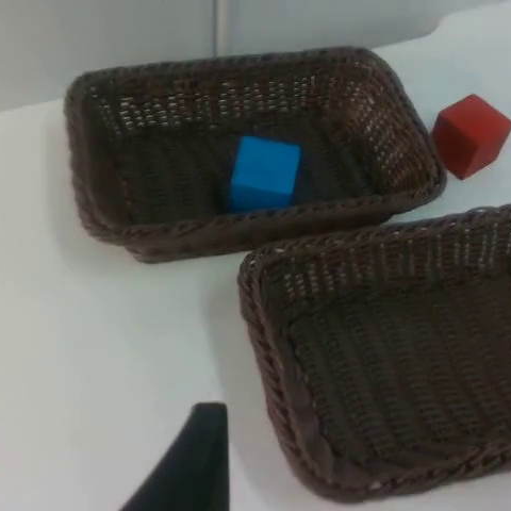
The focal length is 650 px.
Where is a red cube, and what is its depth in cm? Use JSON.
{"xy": [472, 130], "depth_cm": 58.4}
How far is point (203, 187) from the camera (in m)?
0.568
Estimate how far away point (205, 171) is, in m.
0.580
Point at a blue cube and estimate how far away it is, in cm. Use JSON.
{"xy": [266, 167], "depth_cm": 51.7}
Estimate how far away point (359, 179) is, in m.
0.585
